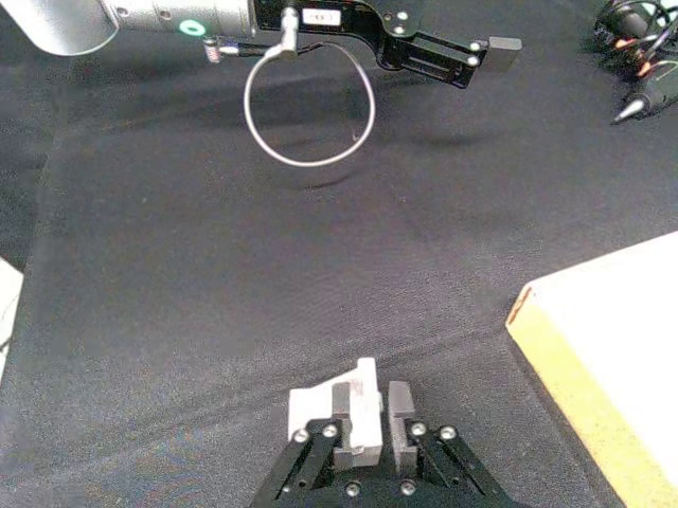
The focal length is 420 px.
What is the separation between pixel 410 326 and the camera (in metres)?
0.23

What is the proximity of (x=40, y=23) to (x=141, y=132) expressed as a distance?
116 mm

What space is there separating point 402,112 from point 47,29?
9.74 inches

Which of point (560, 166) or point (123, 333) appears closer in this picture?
point (123, 333)

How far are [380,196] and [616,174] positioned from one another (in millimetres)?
174

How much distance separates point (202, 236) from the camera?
0.27 meters

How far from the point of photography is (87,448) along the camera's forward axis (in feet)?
0.63

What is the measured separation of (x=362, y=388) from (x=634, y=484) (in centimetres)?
11.8

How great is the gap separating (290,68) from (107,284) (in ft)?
0.86

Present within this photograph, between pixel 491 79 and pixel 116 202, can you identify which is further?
pixel 491 79

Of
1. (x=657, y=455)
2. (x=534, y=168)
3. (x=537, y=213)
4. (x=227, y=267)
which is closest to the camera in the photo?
(x=657, y=455)

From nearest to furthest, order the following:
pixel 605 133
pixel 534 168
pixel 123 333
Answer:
1. pixel 123 333
2. pixel 534 168
3. pixel 605 133

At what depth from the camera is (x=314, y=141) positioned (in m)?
0.33

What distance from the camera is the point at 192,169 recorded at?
1.021 feet

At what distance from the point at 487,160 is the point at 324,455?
0.26m

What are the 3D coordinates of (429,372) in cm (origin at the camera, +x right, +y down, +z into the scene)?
(4.6, 6.0, 21.2)

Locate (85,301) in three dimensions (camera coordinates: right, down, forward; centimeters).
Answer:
(-14.8, 2.7, 24.2)

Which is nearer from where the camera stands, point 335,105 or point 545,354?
point 545,354

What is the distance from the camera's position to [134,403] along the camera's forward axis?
0.20 metres

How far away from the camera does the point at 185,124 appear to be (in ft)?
1.14

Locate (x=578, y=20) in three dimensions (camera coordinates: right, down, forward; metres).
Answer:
(0.259, -0.253, 0.445)

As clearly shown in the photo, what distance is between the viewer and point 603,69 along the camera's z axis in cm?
38.6

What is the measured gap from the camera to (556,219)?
0.27 meters
